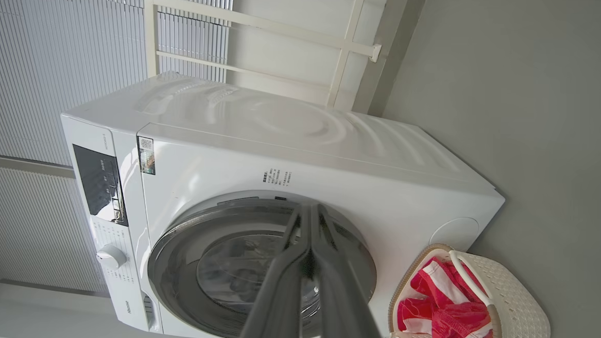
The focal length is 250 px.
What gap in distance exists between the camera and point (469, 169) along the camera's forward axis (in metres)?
0.598

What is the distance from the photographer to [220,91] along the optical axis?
727 mm

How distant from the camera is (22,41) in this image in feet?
4.212

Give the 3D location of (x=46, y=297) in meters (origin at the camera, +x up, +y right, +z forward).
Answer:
(-1.107, -2.207, 2.010)

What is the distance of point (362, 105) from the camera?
1.305 metres

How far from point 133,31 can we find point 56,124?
2.500ft

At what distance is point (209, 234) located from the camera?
463mm

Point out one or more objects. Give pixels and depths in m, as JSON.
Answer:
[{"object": "dial", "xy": [109, 255], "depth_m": 0.512}, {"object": "red clothes", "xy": [447, 310], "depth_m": 0.428}, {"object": "cream basket", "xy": [524, 310], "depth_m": 0.373}, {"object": "washing machine", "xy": [308, 155], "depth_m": 0.472}]

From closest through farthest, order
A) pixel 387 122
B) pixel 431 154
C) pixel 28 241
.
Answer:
pixel 431 154, pixel 387 122, pixel 28 241

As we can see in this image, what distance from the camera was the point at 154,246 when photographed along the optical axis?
18.29 inches

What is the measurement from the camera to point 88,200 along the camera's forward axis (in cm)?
47.5

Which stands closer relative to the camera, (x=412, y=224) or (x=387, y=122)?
(x=412, y=224)

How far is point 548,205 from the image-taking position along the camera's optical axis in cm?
44.0

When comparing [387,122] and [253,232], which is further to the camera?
[387,122]

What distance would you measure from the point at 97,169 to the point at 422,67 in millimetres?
1045

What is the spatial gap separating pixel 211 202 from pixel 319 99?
1.128 metres

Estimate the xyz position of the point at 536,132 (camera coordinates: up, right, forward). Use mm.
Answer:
(73, 469, 492)

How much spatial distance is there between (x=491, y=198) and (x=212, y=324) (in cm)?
70.7
